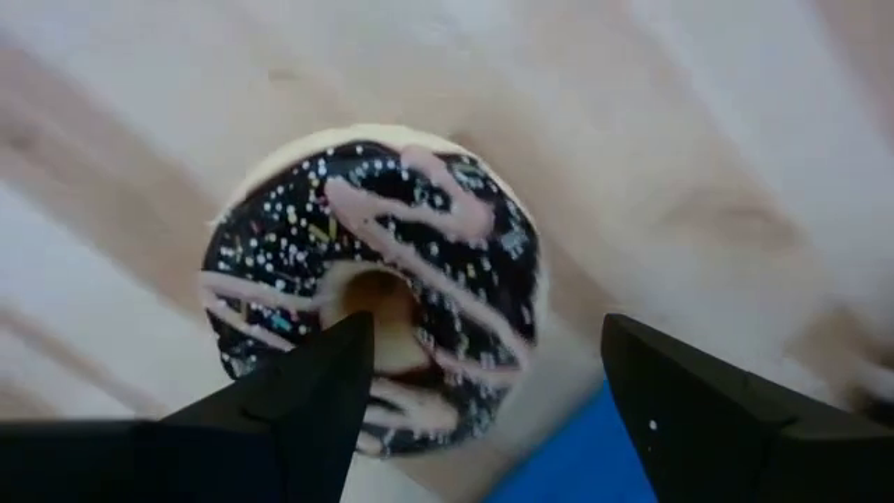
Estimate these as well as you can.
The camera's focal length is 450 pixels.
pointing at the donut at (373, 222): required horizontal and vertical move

Left by 2.6cm, then up by 2.9cm.

